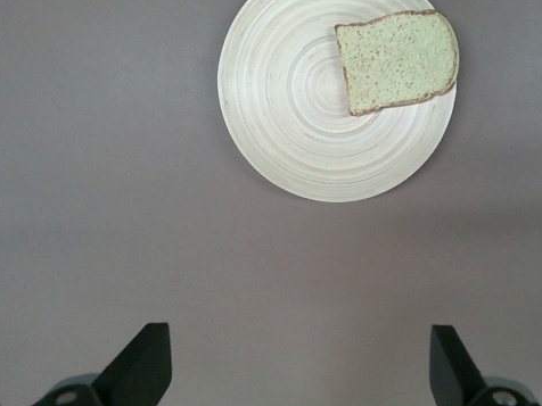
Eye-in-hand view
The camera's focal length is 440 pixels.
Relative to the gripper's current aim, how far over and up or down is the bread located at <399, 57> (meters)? 0.097 metres to the right and 0.185 metres up in the tool frame.
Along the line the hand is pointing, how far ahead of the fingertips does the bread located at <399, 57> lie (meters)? Estimated 0.397 metres.
